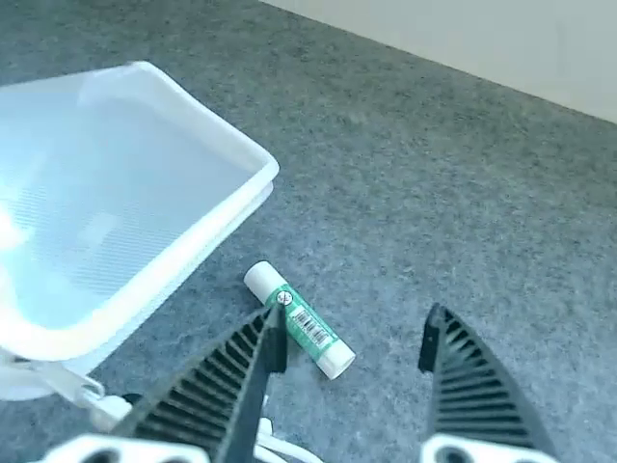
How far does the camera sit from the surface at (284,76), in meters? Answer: 0.411 meters.
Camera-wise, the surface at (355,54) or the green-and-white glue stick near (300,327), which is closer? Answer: The green-and-white glue stick near (300,327).
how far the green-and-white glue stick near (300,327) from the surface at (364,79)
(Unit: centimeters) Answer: 26.8 centimeters.
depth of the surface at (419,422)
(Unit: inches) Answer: 9.5 inches.
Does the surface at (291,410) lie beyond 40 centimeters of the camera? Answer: No.
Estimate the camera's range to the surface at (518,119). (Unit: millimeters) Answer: 404 millimeters.
